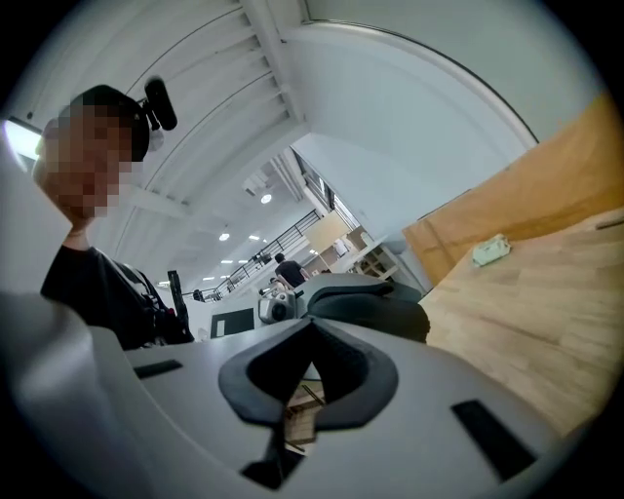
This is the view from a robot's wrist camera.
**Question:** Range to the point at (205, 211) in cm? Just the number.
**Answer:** 171

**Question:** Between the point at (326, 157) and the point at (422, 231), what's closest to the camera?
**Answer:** point at (422, 231)

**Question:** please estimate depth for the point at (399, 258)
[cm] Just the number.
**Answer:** 134

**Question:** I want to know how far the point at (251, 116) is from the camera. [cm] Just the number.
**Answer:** 125

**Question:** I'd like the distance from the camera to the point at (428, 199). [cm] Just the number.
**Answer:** 82

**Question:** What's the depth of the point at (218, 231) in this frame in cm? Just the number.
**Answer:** 398

